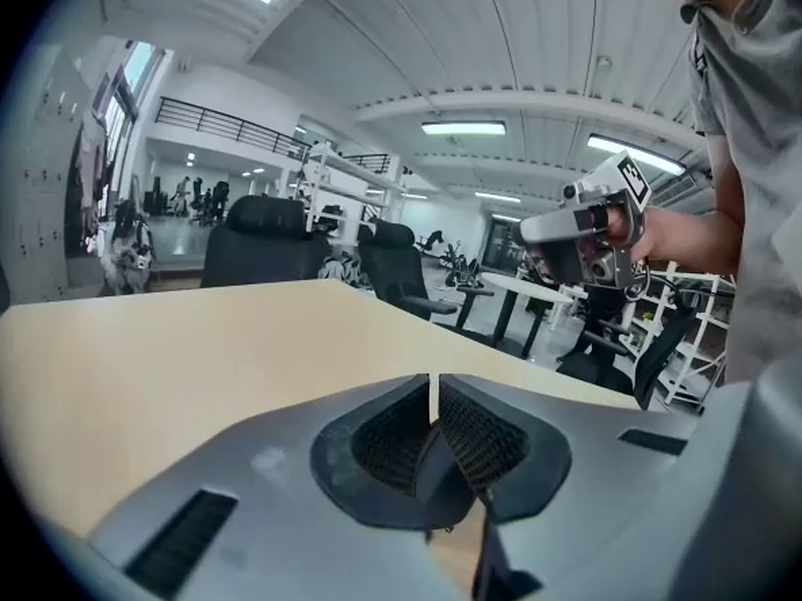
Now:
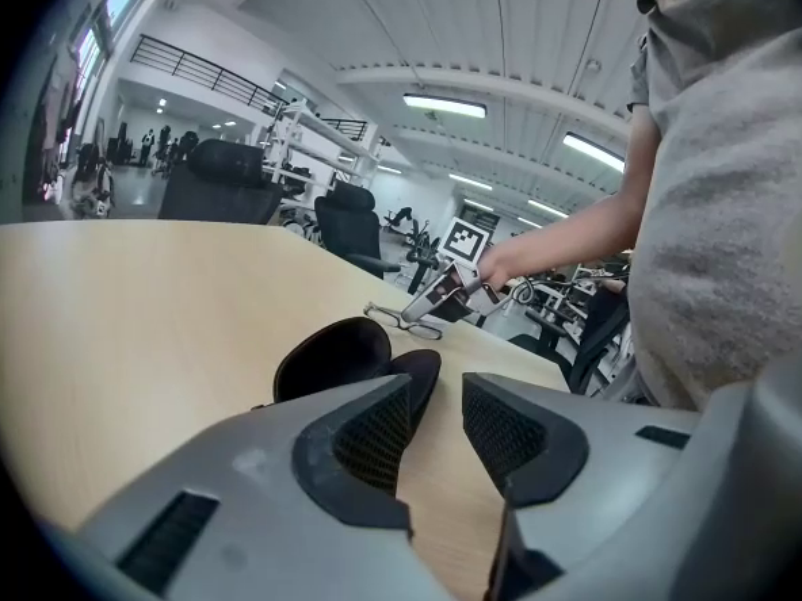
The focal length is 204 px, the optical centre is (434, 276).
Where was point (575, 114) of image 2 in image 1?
[594, 114]
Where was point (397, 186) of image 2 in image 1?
[425, 211]
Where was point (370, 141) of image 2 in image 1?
[395, 172]
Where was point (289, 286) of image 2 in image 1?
[363, 358]
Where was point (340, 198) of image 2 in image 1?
[380, 238]
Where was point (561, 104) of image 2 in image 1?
[578, 107]
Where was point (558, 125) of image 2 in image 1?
[579, 128]
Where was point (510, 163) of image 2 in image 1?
[534, 172]
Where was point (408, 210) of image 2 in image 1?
[438, 233]
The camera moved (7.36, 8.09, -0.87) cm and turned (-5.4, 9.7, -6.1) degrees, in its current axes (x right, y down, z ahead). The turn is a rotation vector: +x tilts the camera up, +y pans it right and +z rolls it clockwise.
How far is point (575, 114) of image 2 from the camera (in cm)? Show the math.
Match in image 1: (594, 114)
Lens distortion: too large to triangulate
Depth: about 150.8 cm
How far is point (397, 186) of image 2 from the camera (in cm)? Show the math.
Match in image 1: (425, 211)
Lens distortion: small
Corrected for the turn = (425, 211) rotated by (5.4, -9.7, 6.1) degrees = (397, 185)
Shift in y = 185 - 186 = -1 px, too small to triangulate
Depth: about 479.1 cm
